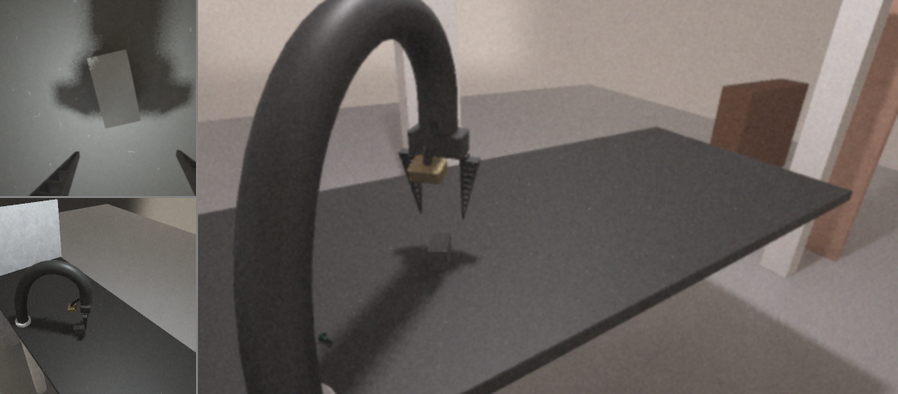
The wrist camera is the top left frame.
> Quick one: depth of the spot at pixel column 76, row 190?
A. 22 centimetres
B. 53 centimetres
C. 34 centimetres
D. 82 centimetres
A. 22 centimetres
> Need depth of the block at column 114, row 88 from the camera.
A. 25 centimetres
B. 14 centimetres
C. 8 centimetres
B. 14 centimetres
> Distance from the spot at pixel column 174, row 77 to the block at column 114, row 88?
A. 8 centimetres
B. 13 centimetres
A. 8 centimetres
